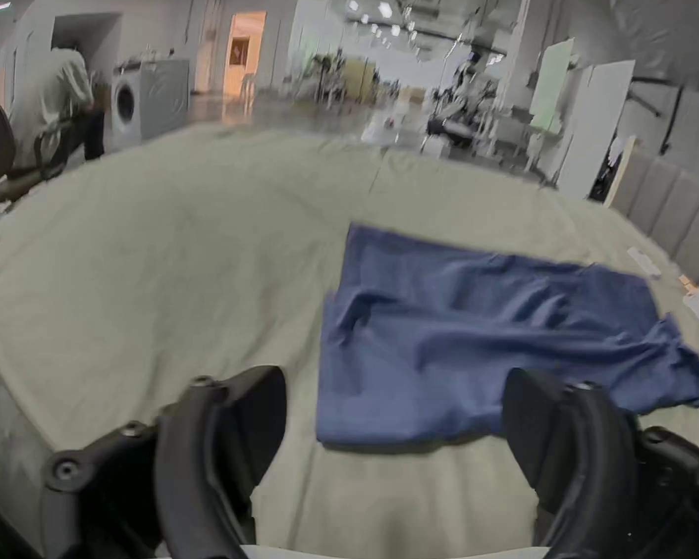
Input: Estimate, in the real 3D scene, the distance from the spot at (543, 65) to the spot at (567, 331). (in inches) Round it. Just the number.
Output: 198
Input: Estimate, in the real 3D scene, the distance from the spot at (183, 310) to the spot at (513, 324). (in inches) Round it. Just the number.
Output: 15
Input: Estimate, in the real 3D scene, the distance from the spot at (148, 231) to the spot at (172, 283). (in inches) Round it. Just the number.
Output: 6
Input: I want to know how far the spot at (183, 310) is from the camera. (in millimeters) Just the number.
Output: 280
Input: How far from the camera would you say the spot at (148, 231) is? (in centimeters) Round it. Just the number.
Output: 38
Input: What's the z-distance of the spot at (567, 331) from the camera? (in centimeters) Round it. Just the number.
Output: 30
